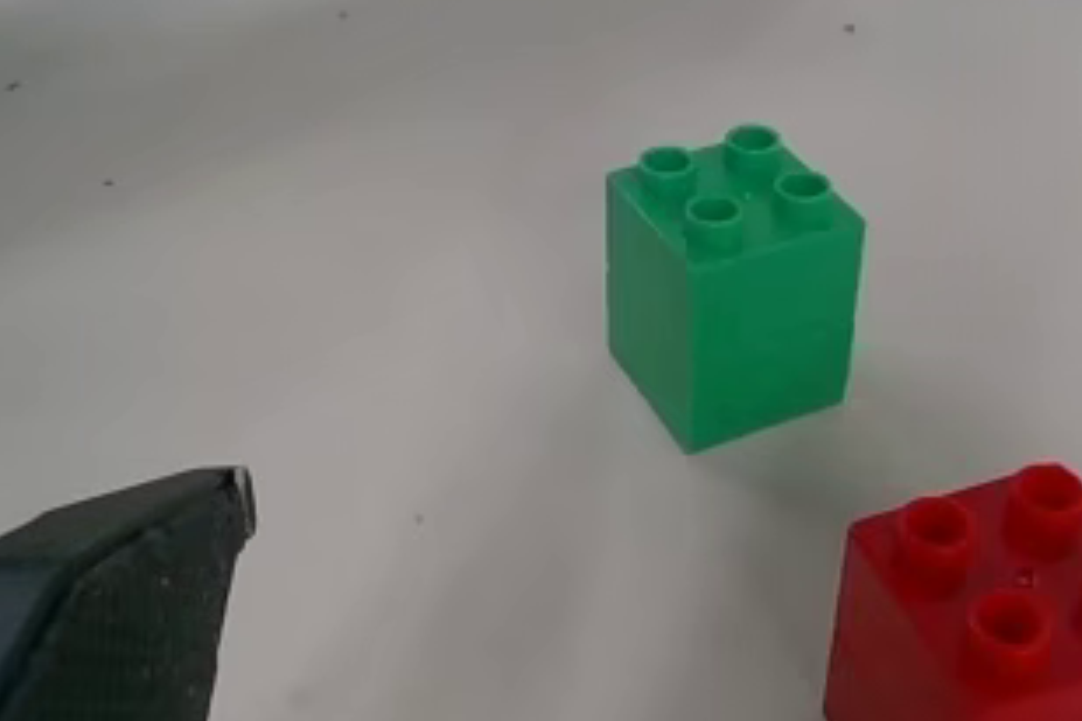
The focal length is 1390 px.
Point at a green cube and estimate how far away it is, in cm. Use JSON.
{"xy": [737, 250], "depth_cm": 20.8}
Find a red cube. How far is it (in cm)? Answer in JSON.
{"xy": [1010, 670], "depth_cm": 14.5}
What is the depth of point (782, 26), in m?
0.338
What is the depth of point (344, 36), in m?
0.334
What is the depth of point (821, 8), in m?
0.345
